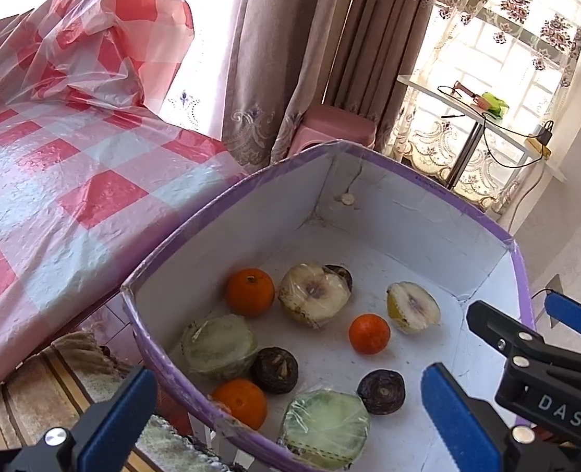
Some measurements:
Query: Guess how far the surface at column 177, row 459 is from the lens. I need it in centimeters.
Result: 10.7 centimeters
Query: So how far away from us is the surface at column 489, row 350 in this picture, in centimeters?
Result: 25.2 centimeters
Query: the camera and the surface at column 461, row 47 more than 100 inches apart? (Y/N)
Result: N
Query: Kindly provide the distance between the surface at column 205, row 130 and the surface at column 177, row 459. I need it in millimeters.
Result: 1191 millimeters
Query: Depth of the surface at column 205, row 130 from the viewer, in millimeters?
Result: 1151 millimeters
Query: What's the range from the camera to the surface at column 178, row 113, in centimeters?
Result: 103.9 centimeters
